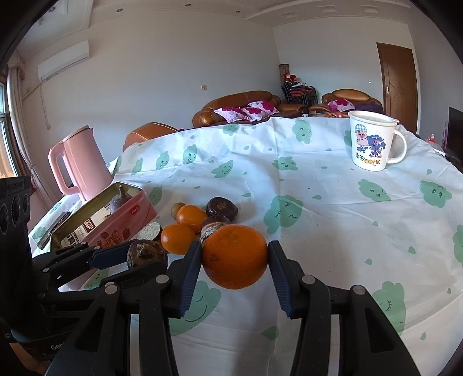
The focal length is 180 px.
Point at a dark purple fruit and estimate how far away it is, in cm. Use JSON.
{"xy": [217, 205], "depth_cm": 21.6}
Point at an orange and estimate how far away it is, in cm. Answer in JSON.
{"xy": [233, 256], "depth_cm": 10.3}
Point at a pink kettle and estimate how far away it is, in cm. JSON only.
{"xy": [84, 162], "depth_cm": 38.5}
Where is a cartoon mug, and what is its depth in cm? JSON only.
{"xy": [373, 131], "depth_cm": 20.8}
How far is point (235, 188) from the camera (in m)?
0.29
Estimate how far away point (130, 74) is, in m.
1.73
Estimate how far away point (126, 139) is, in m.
1.52
